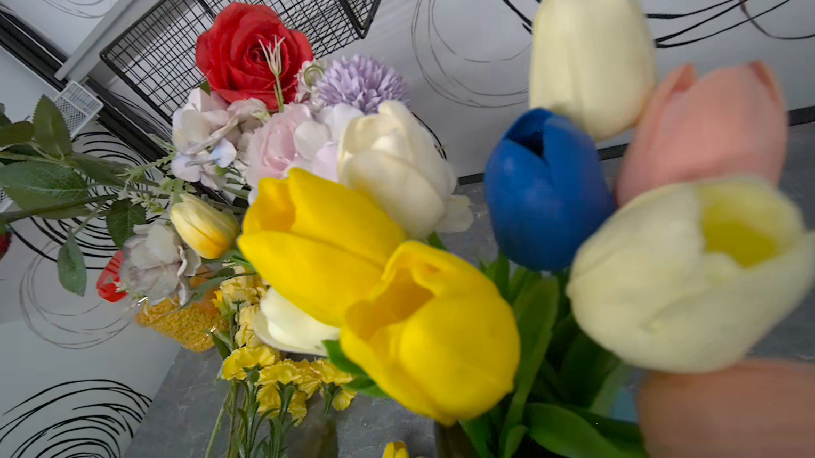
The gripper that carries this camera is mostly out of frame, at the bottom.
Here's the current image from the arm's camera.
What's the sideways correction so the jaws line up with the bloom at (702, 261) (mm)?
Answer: 48 millimeters to the right, more or less.
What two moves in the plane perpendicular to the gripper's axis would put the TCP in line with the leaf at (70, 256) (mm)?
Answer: It's 217 millimeters to the left and 36 millimeters down.
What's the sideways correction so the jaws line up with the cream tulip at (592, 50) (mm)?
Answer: 53 millimeters to the right, more or less.
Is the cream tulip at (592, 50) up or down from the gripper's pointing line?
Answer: You'd move up.
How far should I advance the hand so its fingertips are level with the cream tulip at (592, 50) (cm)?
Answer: That'd be 3.9 centimeters.
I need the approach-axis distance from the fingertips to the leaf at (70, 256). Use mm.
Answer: 147 millimeters forward.
